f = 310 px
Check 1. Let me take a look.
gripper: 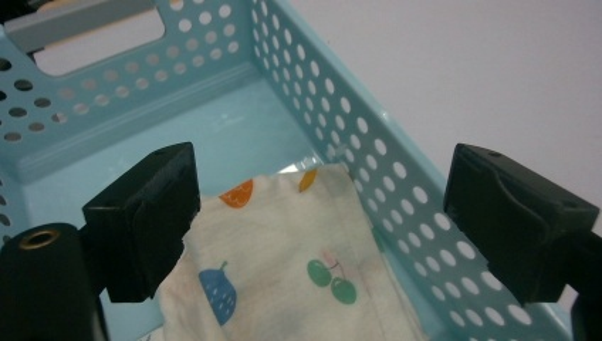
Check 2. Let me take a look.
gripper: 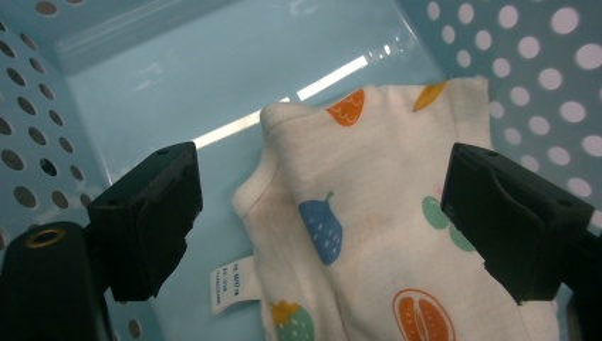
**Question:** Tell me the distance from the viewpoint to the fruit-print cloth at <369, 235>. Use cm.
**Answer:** 14 cm.

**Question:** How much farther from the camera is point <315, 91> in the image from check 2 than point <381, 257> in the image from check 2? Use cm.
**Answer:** 3 cm.

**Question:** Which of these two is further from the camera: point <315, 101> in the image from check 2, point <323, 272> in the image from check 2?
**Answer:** Point <315, 101> in the image from check 2.

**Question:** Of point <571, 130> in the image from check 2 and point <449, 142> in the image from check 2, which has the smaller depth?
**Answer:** Point <571, 130> in the image from check 2.

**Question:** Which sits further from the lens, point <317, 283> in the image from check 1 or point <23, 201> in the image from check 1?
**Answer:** Point <23, 201> in the image from check 1.

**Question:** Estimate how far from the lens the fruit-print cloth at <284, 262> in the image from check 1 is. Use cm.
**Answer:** 18 cm.

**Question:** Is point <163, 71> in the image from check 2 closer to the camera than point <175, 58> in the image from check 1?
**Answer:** Yes.

